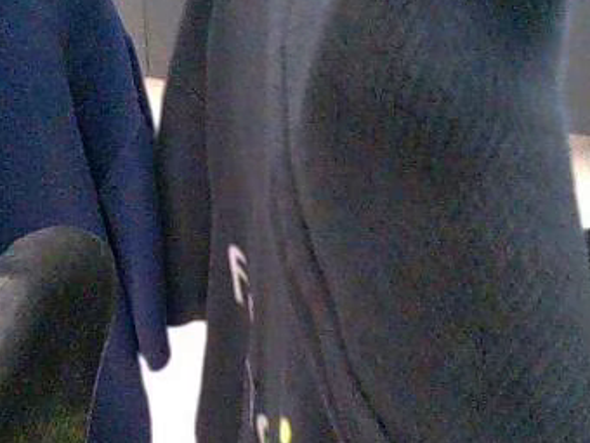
Question: Give me the depth of point (524, 388). I need it in mm. No need to be exact.
Answer: 65 mm.

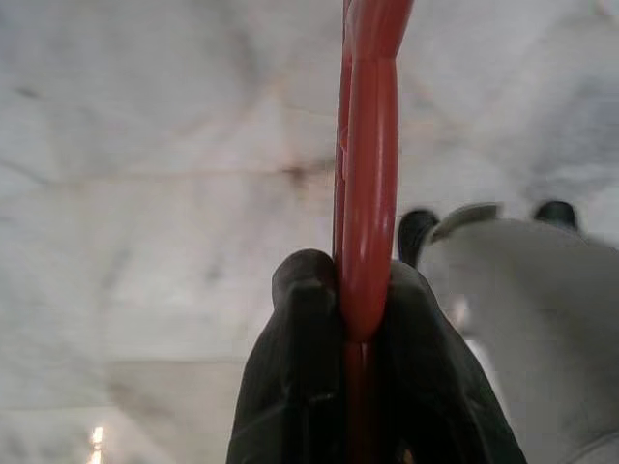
Question: Give me the depth of point (552, 165). I need it in mm. No need to be exact.
Answer: 601 mm.

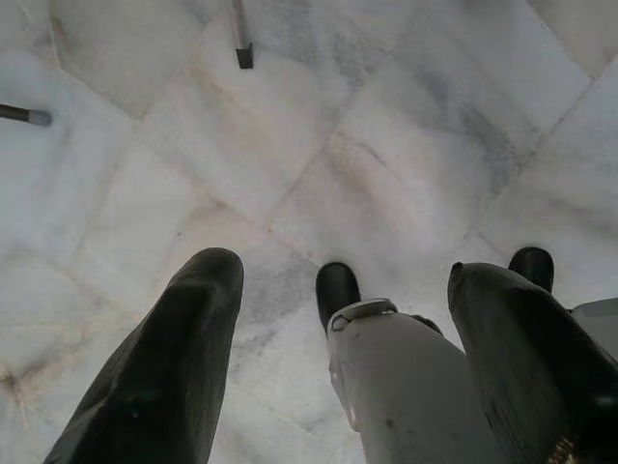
Question: Give me the depth of point (146, 91). I need it in mm. No need to be exact.
Answer: 658 mm.

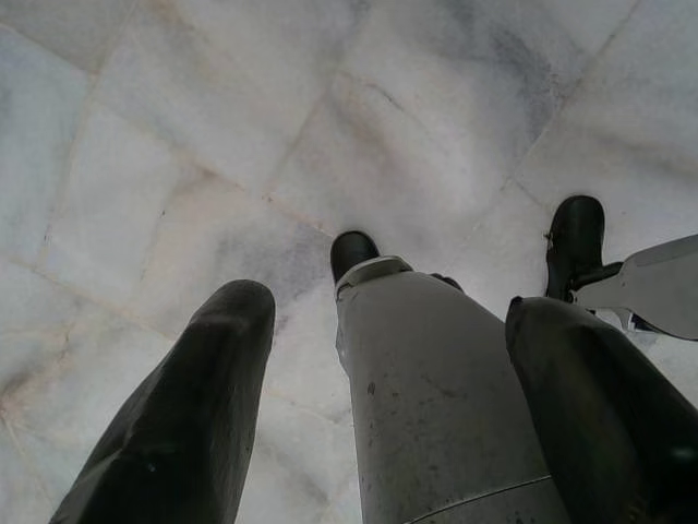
Question: Give me the depth of point (142, 72). I need it in mm. No need to be exact.
Answer: 598 mm.

